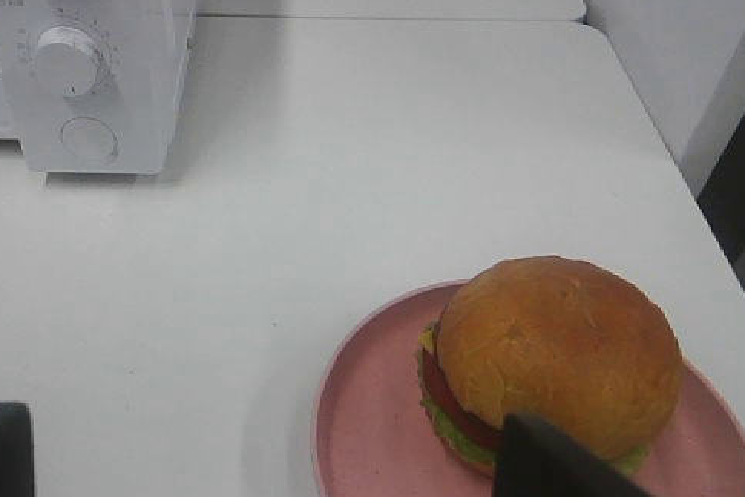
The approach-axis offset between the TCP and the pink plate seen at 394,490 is 0.198 m.
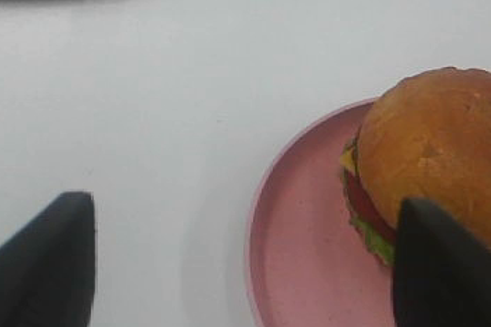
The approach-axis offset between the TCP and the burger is 0.169 m.
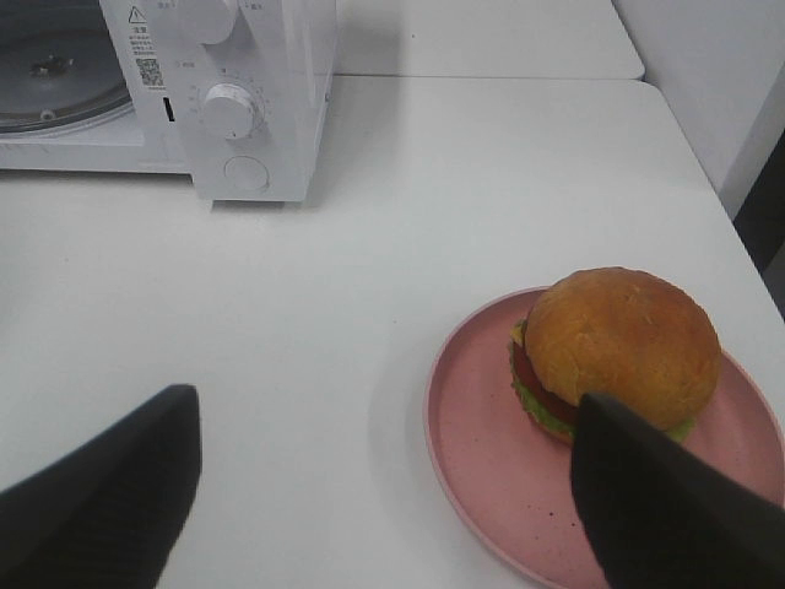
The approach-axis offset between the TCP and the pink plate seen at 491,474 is 0.187 m.
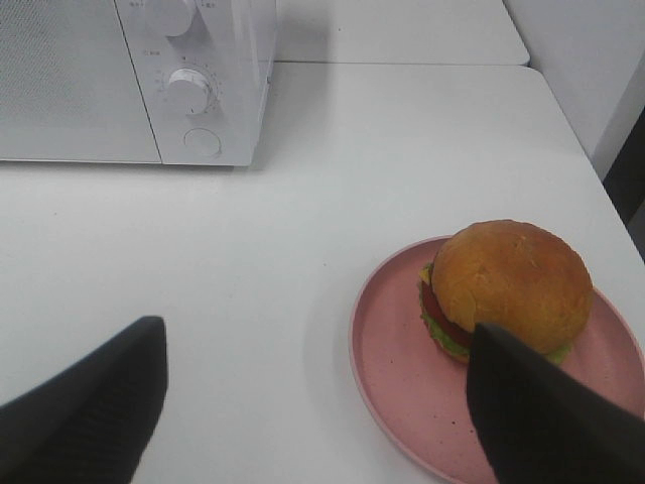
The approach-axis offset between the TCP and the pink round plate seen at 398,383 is 0.191 m.
